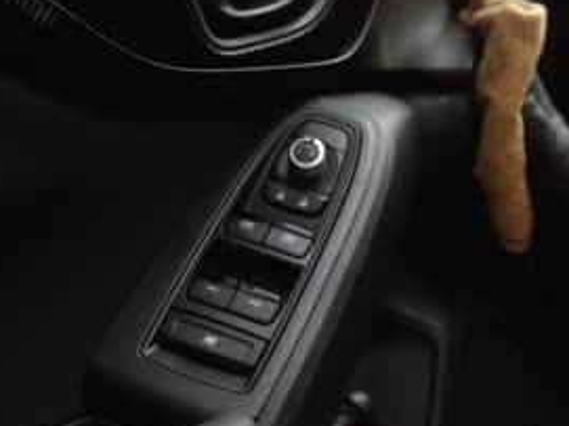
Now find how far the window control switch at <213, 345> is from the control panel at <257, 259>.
0.067 metres

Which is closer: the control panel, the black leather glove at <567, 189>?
The control panel

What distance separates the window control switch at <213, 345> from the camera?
0.969 metres

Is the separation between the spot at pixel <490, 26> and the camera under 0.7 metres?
No

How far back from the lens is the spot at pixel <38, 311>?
0.964 metres

